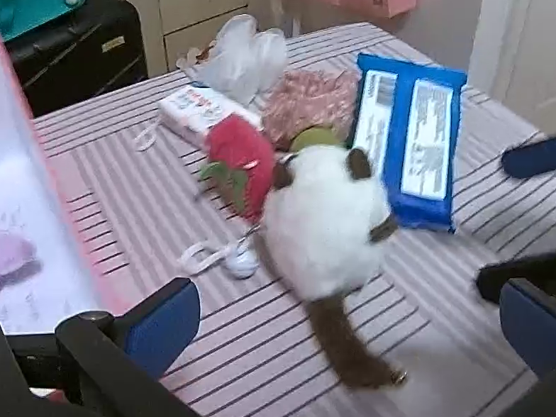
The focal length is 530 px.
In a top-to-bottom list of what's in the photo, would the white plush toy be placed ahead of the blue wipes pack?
no
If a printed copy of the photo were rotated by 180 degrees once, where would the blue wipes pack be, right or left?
left
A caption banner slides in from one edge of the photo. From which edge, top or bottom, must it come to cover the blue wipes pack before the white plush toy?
top
